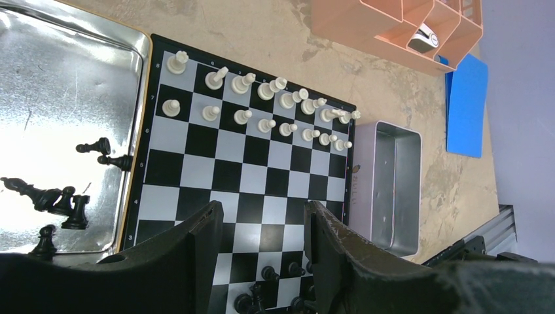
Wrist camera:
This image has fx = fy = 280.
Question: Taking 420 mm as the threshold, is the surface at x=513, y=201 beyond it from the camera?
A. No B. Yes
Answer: B

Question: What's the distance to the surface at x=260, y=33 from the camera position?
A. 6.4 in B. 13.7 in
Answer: B

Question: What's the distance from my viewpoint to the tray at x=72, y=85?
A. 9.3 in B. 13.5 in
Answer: A

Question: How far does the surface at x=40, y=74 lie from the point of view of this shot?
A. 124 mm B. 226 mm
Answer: B

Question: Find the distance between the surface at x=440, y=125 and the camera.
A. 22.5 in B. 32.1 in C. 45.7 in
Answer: A

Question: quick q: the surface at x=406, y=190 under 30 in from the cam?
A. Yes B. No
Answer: A

